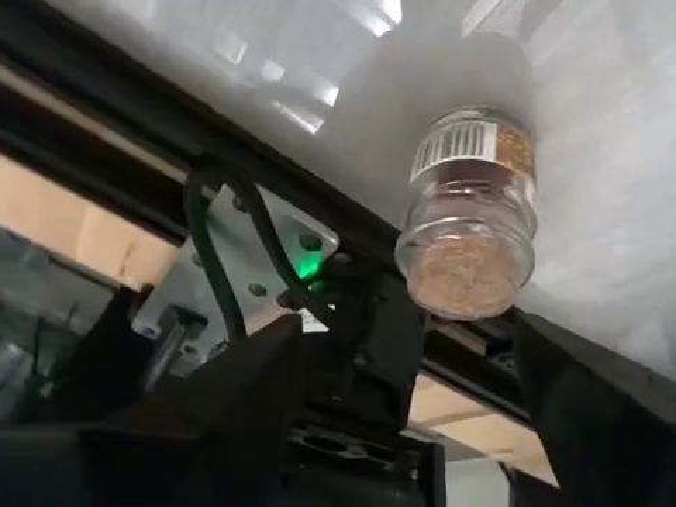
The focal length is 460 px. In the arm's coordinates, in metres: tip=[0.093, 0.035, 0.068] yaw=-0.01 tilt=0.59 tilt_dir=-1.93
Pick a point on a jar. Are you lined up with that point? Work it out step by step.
Jar: pixel (464, 254)
Going straight down, the gripper lands at: (429, 258)
Error right in the picture: about 0.009 m
Error up in the picture: about 0.004 m
Picture right, in the arm's axes = (cos(yaw), sin(yaw)) = (cos(-0.01), sin(-0.01)) = (1.000, -0.010)
Picture up, in the arm's axes = (-sin(yaw), cos(yaw)) = (0.010, 1.000)
Move = error right * picture right + error up * picture up = 0.009 * (1.000, -0.010) + 0.004 * (0.010, 1.000) = (0.009, 0.004) m
New position = tip + move = (0.093, 0.035) + (0.009, 0.004) = (0.102, 0.039) m
Length of the move = sqrt(0.009^2 + 0.004^2) = 0.010 m
Lined up (within 0.02 m)? 0.010 < 0.02, so yes
